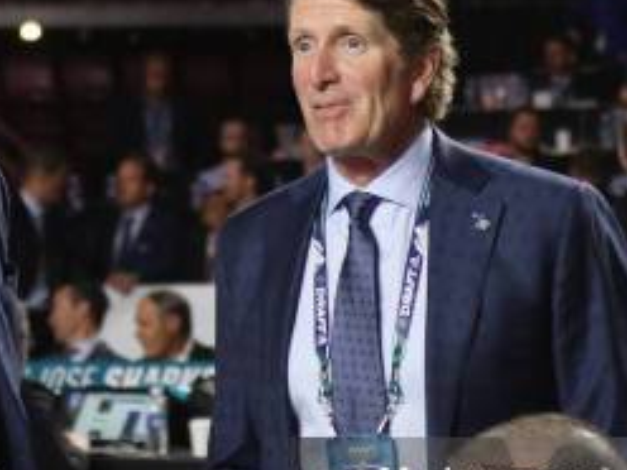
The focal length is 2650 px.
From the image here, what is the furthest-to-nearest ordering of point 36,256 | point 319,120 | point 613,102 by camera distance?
point 613,102, point 36,256, point 319,120

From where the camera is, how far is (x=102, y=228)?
1143 cm

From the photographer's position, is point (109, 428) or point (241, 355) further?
point (109, 428)

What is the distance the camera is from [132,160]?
38.2ft

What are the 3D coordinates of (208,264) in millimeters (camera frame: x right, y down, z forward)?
(-447, 124, 11309)

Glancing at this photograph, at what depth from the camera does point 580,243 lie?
3140 mm

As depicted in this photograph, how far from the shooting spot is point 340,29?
3.13m

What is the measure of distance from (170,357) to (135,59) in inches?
432

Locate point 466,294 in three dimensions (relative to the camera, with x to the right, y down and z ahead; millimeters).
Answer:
(179, 70, 3120)

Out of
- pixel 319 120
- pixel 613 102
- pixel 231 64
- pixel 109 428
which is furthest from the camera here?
pixel 231 64

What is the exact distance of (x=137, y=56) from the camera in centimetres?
1972

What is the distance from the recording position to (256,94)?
64.1 ft

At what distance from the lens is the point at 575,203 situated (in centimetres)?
315

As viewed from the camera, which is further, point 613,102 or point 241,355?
point 613,102

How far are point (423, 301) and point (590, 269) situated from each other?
199 mm

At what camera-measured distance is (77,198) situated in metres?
14.9

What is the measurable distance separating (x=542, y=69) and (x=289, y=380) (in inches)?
529

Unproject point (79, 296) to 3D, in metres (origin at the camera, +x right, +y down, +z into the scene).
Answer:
(-0.83, 0.22, 9.43)

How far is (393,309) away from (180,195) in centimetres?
1152

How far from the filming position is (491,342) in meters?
3.12

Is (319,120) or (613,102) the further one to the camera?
(613,102)

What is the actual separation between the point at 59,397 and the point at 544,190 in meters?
5.27

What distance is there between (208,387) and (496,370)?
5.32m
